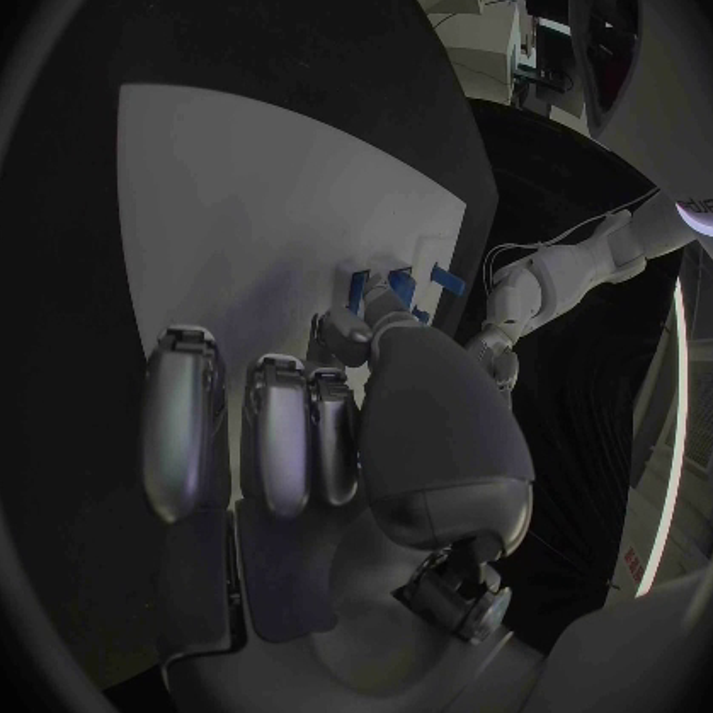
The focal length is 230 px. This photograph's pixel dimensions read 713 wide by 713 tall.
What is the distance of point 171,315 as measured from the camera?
0.07 metres

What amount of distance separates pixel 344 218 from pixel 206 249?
83mm

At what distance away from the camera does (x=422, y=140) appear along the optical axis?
0.16 metres

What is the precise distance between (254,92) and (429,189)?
0.19 meters

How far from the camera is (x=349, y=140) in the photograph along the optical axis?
0.346ft

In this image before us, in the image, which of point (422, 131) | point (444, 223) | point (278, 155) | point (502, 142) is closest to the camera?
point (278, 155)

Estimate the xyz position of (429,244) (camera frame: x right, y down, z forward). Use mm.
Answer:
(84, -102, 239)

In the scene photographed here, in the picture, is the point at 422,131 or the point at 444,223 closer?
the point at 422,131

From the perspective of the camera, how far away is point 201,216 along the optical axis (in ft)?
0.23

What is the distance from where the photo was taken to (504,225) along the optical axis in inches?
38.60

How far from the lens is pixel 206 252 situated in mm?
77

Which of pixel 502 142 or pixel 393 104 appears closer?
pixel 393 104

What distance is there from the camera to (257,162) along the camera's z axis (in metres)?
0.08

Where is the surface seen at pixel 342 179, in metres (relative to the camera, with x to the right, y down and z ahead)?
(-0.007, -0.081, 0.115)

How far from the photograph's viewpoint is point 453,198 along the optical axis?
10.22 inches

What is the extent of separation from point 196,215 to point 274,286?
0.166 feet

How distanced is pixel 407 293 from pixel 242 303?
4.88 inches

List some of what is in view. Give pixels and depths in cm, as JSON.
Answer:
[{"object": "board", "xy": [222, 205], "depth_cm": 7.3}]
